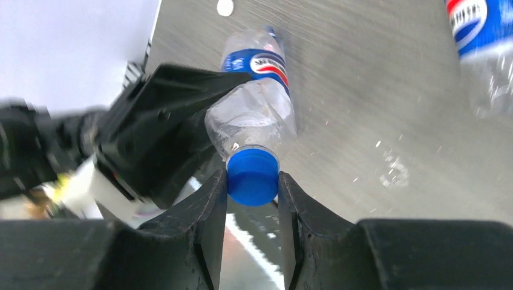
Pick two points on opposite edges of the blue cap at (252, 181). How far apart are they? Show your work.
True span ≈ 3.2 cm
Edge pixels: (252, 148), (252, 206)
Span in the image = 206 − 148 = 58 px
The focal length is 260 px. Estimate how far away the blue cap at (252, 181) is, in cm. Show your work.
Distance from the camera = focal length × true span / span in the image = 260 × 3.2 / 58 = 14.3 cm
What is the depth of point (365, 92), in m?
0.361
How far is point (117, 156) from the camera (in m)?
0.165
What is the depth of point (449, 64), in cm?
30.0
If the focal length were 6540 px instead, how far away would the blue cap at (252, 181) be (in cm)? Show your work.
Distance from the camera = focal length × true span / span in the image = 6540 × 3.2 / 58 = 360.8 cm
